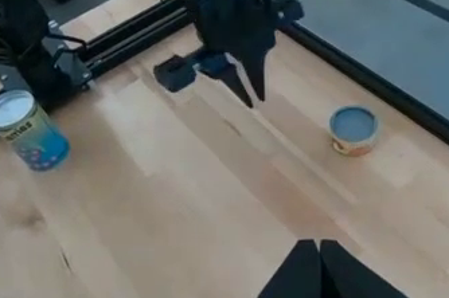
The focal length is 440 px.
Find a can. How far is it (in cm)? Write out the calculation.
Location: (16, 117)
Edge pixels: (11, 146), (44, 113)
Size in the image = √((44 - 11)² + (146 - 113)²) = 47 px
Actual size ≈ 6.3 cm
Depth = focal length × actual size / size in the image = 440 × 6.3 / 47 = 59.0 cm
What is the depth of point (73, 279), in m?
0.541
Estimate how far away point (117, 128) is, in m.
0.676
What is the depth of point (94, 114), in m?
0.699
